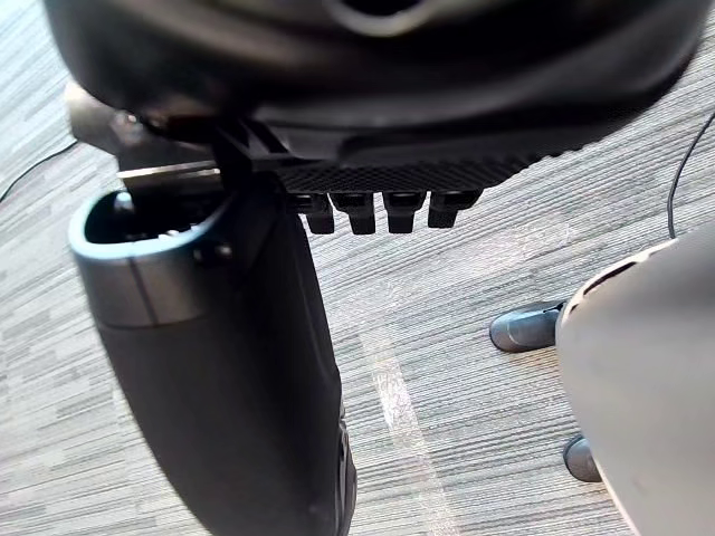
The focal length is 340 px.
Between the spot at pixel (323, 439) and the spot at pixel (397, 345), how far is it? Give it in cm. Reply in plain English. A string stretched from the spot at pixel (397, 345) to the spot at pixel (323, 439) would measure 52 cm.
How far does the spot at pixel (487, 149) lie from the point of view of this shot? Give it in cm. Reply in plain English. As far as I can tell, the spot at pixel (487, 149) is 5 cm from the camera.
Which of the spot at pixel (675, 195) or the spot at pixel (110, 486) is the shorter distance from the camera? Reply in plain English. When the spot at pixel (675, 195) and the spot at pixel (110, 486) are compared by distance to the camera, the closer is the spot at pixel (675, 195).
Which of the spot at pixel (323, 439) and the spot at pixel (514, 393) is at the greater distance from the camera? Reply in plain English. Measured from the camera, the farther of the spot at pixel (323, 439) and the spot at pixel (514, 393) is the spot at pixel (514, 393).
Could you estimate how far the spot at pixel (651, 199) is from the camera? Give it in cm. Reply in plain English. The distance from the camera to the spot at pixel (651, 199) comes out to 48 cm.
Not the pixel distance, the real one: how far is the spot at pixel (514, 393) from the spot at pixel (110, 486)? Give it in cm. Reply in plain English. The distance from the spot at pixel (514, 393) to the spot at pixel (110, 486) is 91 cm.
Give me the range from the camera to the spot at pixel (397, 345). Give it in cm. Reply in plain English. The camera sees the spot at pixel (397, 345) at a depth of 58 cm.
